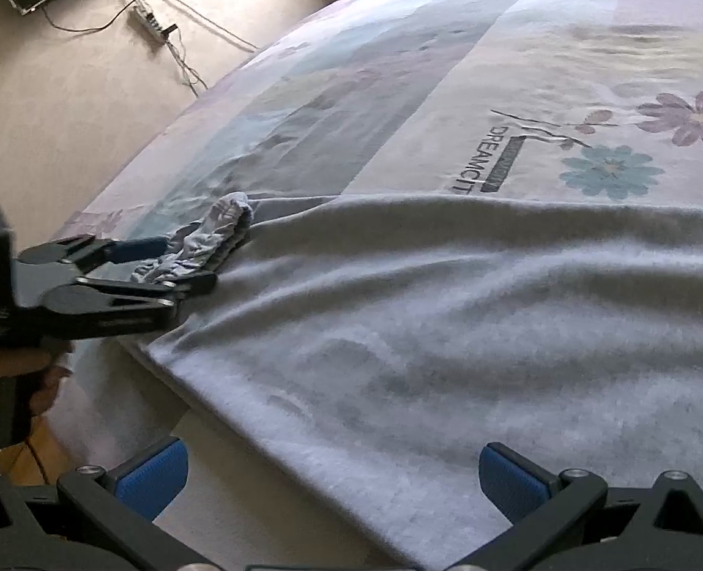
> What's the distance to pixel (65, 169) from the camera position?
131.8 centimeters
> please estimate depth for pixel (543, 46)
43.0 centimeters
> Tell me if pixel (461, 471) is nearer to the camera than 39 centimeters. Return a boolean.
true
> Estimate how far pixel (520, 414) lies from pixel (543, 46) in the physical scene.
43.5 centimeters
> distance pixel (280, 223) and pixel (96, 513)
31.3 centimeters
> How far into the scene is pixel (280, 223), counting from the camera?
36.4 centimeters
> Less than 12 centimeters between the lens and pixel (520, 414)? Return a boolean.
false
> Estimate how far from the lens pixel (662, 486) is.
7.0 centimeters
